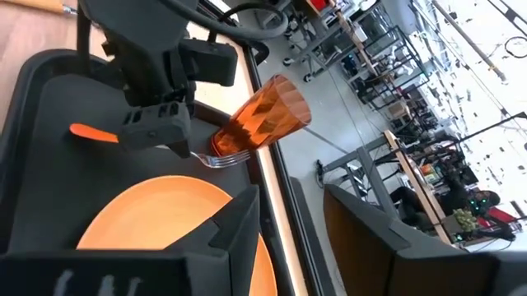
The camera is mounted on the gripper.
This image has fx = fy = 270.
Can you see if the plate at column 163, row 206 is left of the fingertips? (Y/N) Y
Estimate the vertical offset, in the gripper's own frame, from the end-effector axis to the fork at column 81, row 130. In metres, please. 0.024 metres down
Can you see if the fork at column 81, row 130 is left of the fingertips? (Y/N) Y
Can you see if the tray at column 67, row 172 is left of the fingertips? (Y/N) Y
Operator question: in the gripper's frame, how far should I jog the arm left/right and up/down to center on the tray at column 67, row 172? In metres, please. 0.208 metres left; 0.057 metres down
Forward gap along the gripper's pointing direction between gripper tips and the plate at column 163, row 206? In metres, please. 0.173 metres
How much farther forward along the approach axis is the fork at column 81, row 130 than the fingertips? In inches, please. 6.9 inches
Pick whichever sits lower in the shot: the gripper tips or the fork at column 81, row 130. the gripper tips
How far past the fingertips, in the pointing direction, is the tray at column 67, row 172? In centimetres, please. 14.2 centimetres
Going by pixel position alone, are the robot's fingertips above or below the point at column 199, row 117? below
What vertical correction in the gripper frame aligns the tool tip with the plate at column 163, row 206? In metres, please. 0.116 metres down
